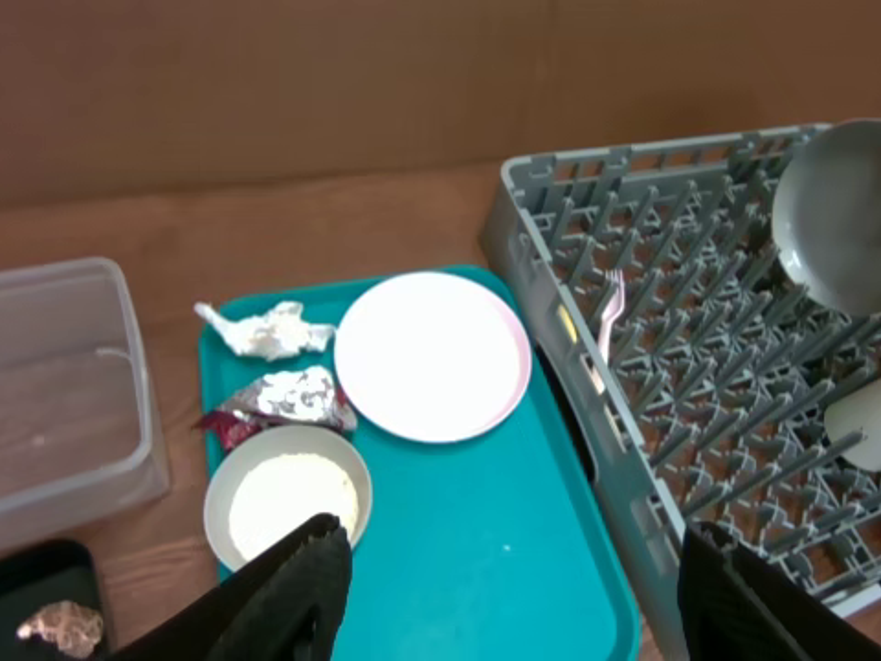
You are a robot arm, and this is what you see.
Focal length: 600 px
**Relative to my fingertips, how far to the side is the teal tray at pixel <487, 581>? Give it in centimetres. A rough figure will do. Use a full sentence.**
The TCP must translate sideways to align with the teal tray at pixel <487, 581>, by 2cm to the left.

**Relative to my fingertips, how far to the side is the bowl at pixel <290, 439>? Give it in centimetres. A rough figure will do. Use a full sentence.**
The TCP must translate sideways to align with the bowl at pixel <290, 439>, by 18cm to the left.

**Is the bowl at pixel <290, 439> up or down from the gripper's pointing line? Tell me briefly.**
The gripper should go down.

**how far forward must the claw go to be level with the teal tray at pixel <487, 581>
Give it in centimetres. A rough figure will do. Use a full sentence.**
The approach-axis offset between the TCP and the teal tray at pixel <487, 581> is 27cm.

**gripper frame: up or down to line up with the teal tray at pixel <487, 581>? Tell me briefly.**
Shift down.

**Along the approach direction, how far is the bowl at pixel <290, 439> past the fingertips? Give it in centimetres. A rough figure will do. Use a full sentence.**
The approach depth from the fingertips to the bowl at pixel <290, 439> is about 32cm.

